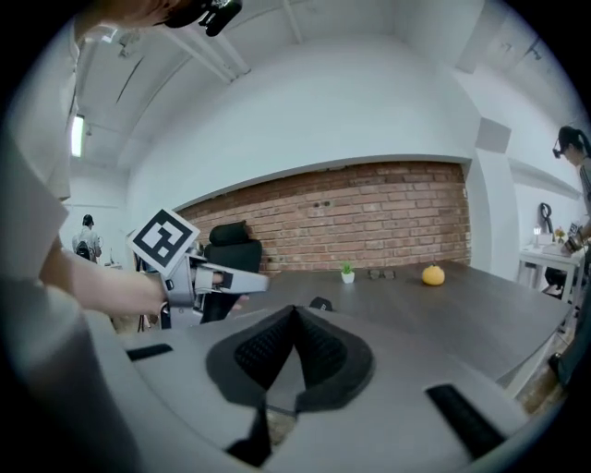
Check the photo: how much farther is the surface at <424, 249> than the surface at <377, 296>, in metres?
Close to 0.243 metres.
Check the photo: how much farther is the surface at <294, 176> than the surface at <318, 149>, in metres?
Close to 0.184 metres.
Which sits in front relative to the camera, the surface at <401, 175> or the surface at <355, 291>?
The surface at <355, 291> is nearer the lens.
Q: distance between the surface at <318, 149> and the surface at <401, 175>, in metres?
My estimate is 0.558 metres.
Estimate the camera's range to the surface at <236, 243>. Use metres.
Its depth is about 0.961 metres.
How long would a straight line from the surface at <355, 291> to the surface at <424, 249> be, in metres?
Best guess: 0.610 metres.
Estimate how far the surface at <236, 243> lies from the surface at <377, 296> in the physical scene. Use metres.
Best guess: 0.910 metres.
